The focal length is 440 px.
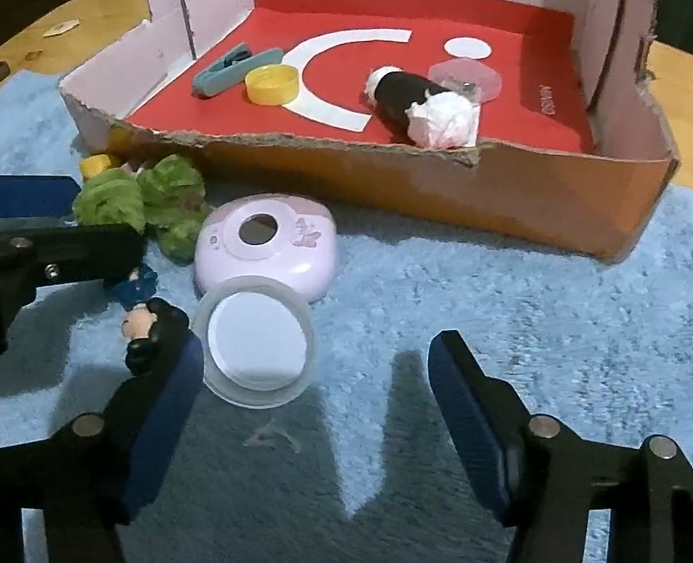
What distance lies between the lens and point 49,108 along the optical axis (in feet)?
0.801

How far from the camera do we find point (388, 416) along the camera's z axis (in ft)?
0.419

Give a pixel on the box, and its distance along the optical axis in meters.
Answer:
(529,200), 0.137 meters

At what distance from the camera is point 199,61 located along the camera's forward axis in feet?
0.839

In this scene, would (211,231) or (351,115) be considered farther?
(351,115)

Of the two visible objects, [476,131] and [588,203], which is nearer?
[588,203]

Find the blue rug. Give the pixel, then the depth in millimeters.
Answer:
[600,377], 130 millimeters

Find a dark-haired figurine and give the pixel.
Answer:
(144, 313)

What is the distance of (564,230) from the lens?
14.8 cm

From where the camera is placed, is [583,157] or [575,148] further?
[575,148]

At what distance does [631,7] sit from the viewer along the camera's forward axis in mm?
144

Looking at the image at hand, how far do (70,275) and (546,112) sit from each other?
233mm

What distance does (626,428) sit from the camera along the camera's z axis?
0.118 m

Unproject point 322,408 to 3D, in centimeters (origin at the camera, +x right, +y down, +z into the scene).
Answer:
(-0.7, 3.9, 13.0)

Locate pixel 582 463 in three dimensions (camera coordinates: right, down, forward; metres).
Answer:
(0.043, 0.034, 0.067)

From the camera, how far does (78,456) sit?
62 mm

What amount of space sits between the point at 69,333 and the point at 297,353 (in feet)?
0.306

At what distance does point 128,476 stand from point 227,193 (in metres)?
0.133

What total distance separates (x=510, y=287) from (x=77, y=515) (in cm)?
14.6

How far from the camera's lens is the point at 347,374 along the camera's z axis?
136 millimetres
